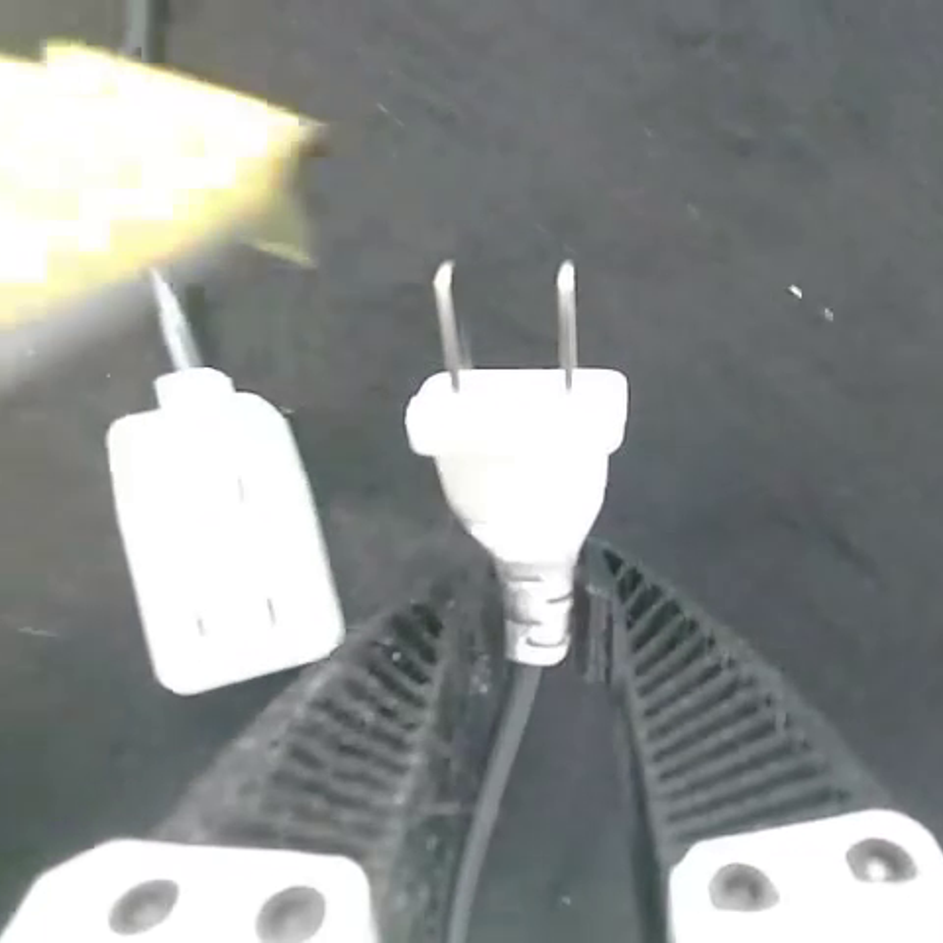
Question: Tell me which of the white two-prong plug and the white outlet socket sits nearer to the lens.
Answer: the white two-prong plug

Question: How long is the white outlet socket physically?
Answer: 5.9 cm

